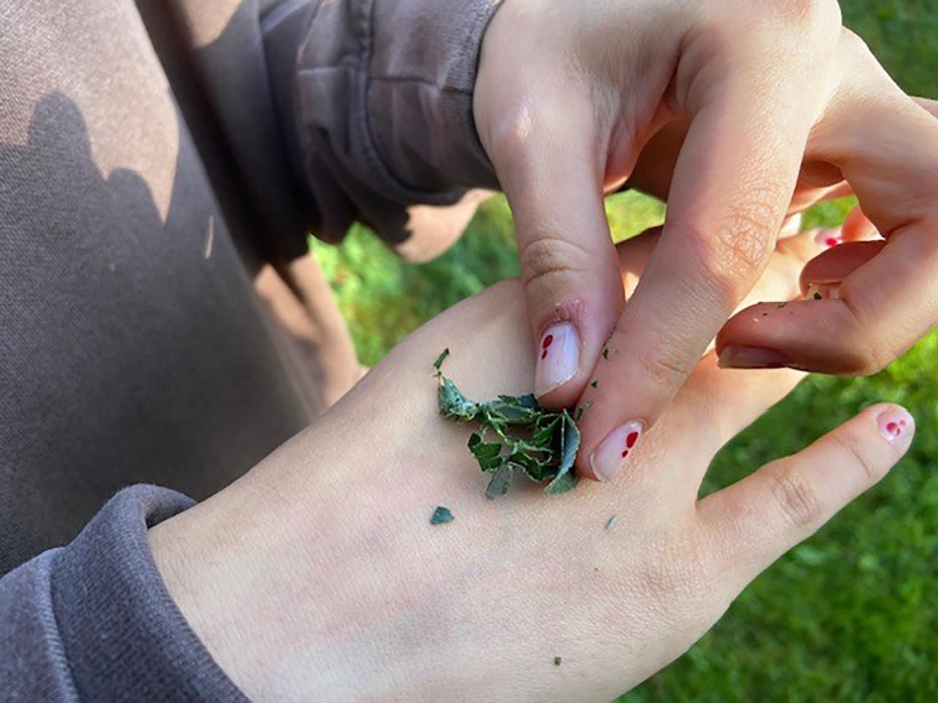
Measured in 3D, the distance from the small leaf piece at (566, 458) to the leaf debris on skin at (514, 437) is 0.4 inches.
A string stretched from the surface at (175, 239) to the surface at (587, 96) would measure 3.7 inches.
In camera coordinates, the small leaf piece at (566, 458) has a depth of 9.4 inches.
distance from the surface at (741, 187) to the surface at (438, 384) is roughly 2.5 inches
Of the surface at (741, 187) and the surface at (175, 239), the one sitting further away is the surface at (175, 239).
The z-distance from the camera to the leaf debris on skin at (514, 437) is 9.6 inches.
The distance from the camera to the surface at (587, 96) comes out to 10.1 inches.
